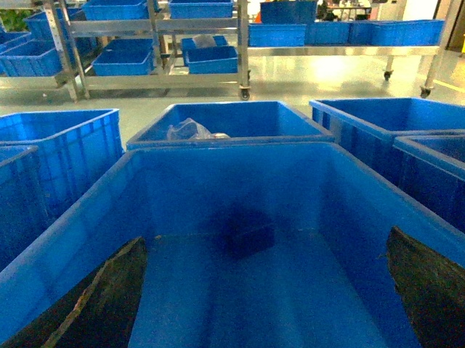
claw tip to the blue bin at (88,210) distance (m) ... 0.239
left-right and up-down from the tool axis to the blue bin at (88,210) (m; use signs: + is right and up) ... (-0.153, -0.098)
